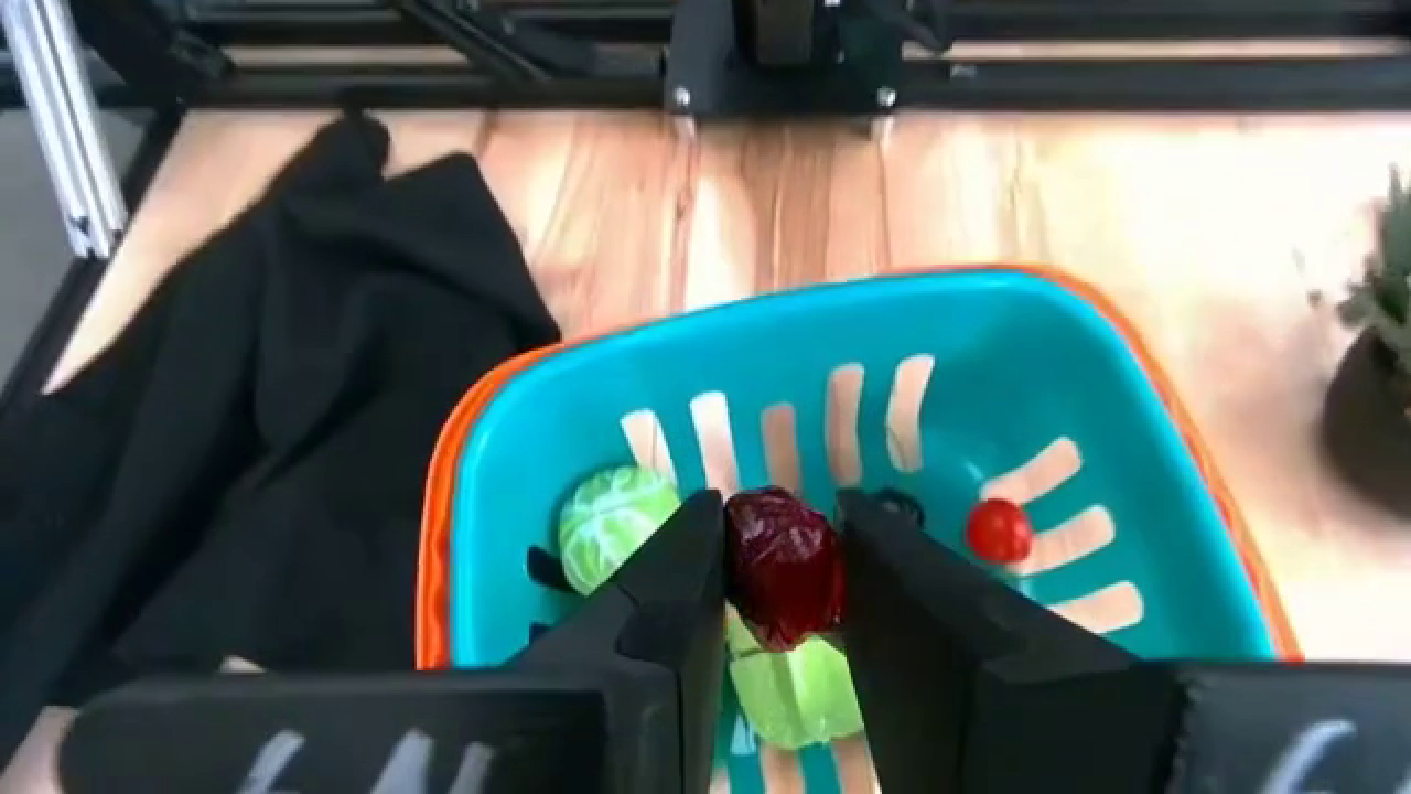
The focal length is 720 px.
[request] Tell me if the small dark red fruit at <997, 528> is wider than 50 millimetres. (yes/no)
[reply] No
